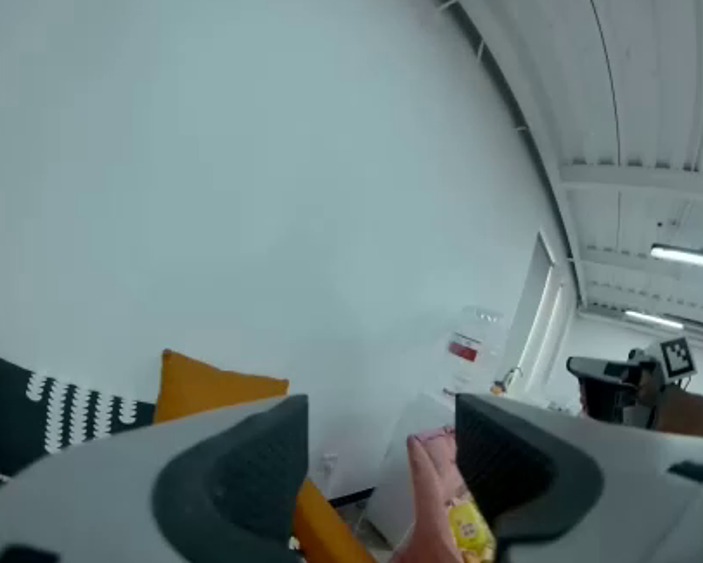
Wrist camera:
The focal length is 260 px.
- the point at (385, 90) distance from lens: 86 centimetres
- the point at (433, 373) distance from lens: 123 centimetres
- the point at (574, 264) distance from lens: 322 centimetres
